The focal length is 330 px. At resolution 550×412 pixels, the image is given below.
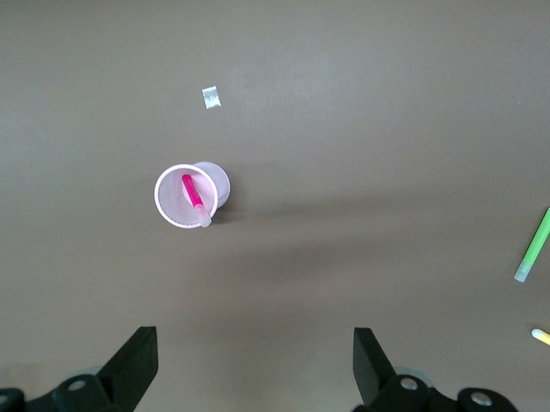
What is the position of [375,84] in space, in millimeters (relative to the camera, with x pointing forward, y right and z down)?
(500, 147, -189)

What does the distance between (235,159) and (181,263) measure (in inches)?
8.19

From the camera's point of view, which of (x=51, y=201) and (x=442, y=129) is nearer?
(x=442, y=129)

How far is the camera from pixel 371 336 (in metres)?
0.138

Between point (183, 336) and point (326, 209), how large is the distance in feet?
1.168

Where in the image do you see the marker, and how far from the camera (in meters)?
(192, 192), 0.504 meters

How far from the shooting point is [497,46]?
0.478 m

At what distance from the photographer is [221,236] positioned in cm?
57.1

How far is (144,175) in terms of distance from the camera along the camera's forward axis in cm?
55.6

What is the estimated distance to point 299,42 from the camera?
494 millimetres

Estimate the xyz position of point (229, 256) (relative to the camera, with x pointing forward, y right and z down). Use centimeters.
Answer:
(57.8, -8.4, 8.1)

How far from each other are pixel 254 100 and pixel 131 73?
200 mm

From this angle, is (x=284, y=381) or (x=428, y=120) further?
(x=284, y=381)

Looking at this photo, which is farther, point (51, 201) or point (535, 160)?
point (51, 201)

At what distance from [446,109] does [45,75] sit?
24.89 inches

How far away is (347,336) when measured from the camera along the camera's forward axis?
1.958 ft

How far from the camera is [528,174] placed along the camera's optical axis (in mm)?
513

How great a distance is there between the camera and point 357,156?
20.68 inches
